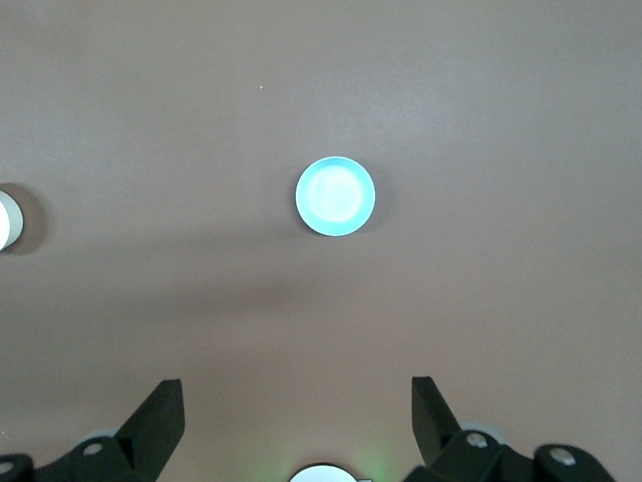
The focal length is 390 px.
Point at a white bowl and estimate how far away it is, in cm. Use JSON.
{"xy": [8, 220], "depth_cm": 59.2}
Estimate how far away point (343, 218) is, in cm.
61.7
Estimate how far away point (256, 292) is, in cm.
65.9
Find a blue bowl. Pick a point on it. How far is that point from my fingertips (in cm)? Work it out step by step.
Where the fingertips would meet: pixel (297, 384), depth ≈ 16.4 cm
Blue bowl: pixel (336, 196), depth ≈ 61.2 cm
Forward = object depth − fingertip depth = 61.2 − 16.4 = 44.8 cm
Right of the fingertips ≈ 3.1 cm
Down from the fingertips ≈ -13.2 cm
Distance = √(forward² + right² + down²) = √(44.8² + 3.1² + (-13.2)²) = 46.8 cm
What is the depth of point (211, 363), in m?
0.684
